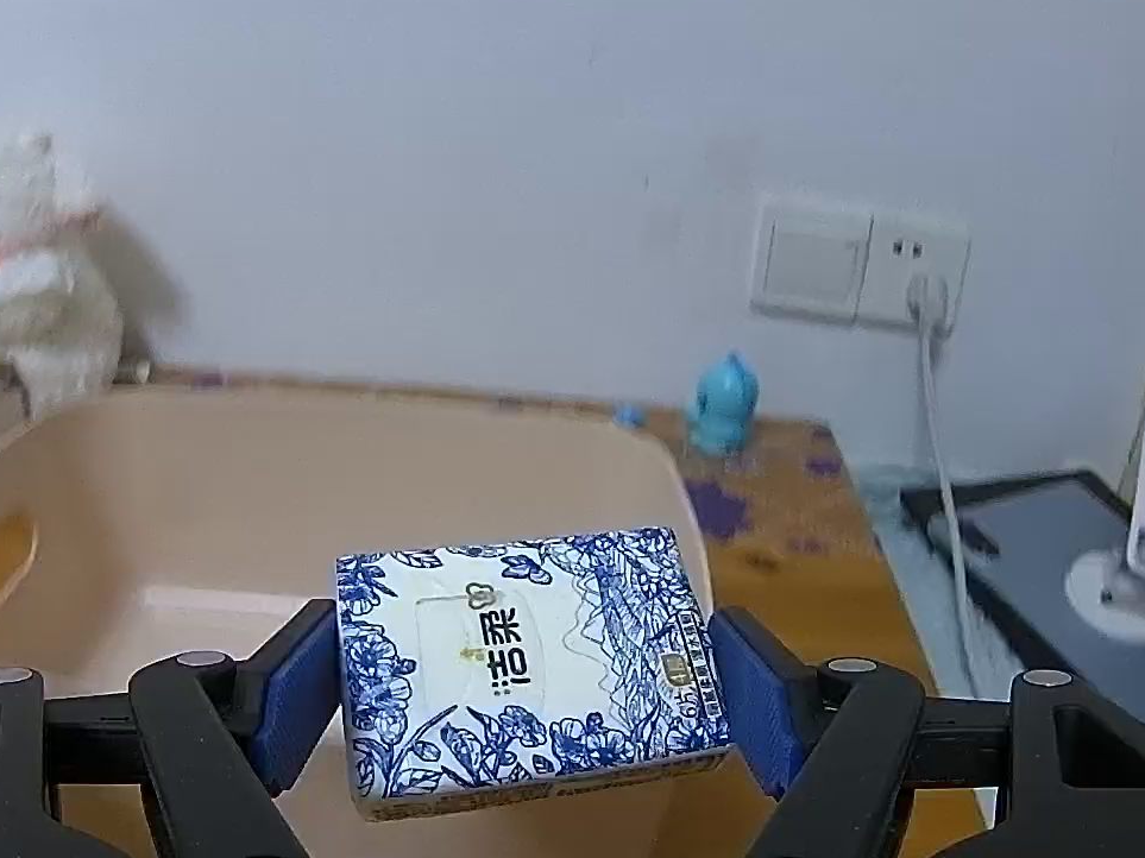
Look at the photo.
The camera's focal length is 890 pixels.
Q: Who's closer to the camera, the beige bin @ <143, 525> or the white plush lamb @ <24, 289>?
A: I'd say the beige bin.
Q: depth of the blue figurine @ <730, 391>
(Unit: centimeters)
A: Looks like 61.9 cm.
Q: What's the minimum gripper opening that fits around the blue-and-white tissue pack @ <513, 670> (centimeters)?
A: I'd say 5.6 cm.
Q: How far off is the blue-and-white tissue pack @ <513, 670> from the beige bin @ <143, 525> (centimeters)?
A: My estimate is 36.2 cm.
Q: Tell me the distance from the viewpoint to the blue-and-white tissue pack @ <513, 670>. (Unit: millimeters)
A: The depth is 129 mm.
